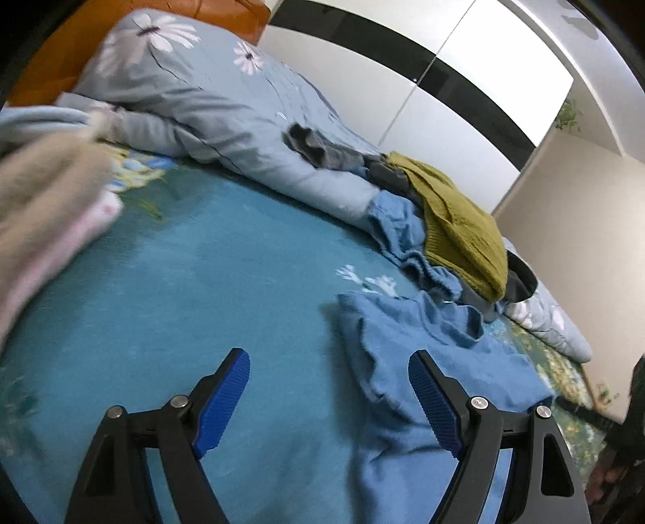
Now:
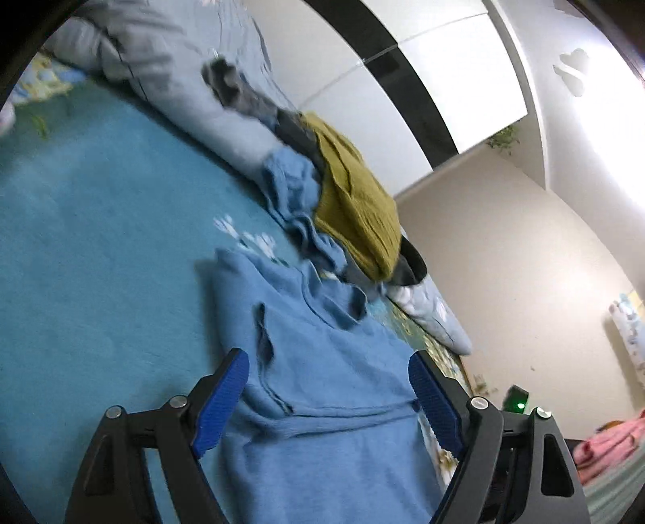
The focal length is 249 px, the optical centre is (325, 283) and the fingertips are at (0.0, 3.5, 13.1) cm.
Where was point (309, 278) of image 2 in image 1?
[425, 306]
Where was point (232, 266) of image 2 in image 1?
[352, 306]
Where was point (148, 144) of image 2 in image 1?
[259, 212]
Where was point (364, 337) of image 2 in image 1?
[480, 354]
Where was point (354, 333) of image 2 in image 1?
[473, 351]
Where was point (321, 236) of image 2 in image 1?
[435, 268]
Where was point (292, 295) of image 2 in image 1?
[411, 324]
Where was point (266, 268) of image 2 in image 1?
[383, 303]
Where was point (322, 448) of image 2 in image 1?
[447, 458]
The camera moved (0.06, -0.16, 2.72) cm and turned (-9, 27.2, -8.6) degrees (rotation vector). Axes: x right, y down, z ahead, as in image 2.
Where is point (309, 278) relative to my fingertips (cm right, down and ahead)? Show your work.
Same point in image 1: (425, 306)
Lens distortion: small
With the camera's turn undone = (425, 306) rotated by (9, -27.2, 8.6) degrees = (301, 271)
Shift in x = 301 - 309 = -8 px, too small to triangulate
Depth by eye: about 27.4 cm
Right of the camera = (x - centre x) * depth / focal length = (309 - 325) * 27.4 / 249 = -1.8 cm
Down from the camera = (y - centre y) * depth / focal length = (278 - 283) * 27.4 / 249 = -0.6 cm
From the fingertips = (right, down, depth) - fingertips = (-1.8, -0.6, 27.4) - (0.0, 3.5, 13.1) = (-1.8, -4.1, 14.3) cm
If I closed now, would that point be between the fingertips? no
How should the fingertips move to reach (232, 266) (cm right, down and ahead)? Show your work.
Same point in image 1: (352, 306)
Lens distortion: small
With the camera's turn undone = (352, 306) rotated by (9, -27.2, 8.6) degrees = (229, 261)
Shift in y = 261 - 266 = -5 px, too small to triangulate
Depth by eye: about 17.5 cm
Right of the camera: about -6.9 cm
Down from the camera: about -1.2 cm
From the fingertips = (right, down, depth) - fingertips = (-6.9, -1.2, 17.5) - (0.0, 3.5, 13.1) = (-6.9, -4.7, 4.4) cm
If I closed now, would that point be between the fingertips? no
